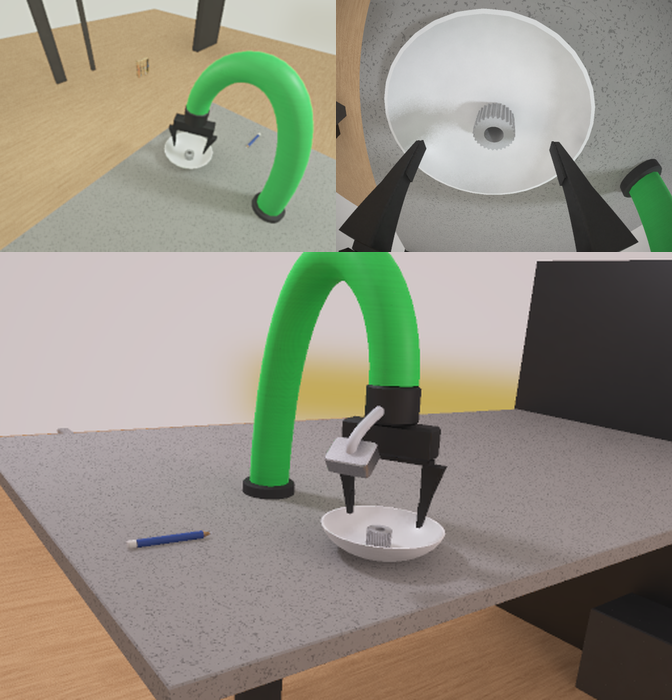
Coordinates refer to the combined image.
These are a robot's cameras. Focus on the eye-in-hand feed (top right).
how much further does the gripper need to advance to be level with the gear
2.6 centimeters
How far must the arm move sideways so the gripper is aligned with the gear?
0.4 centimeters to the right
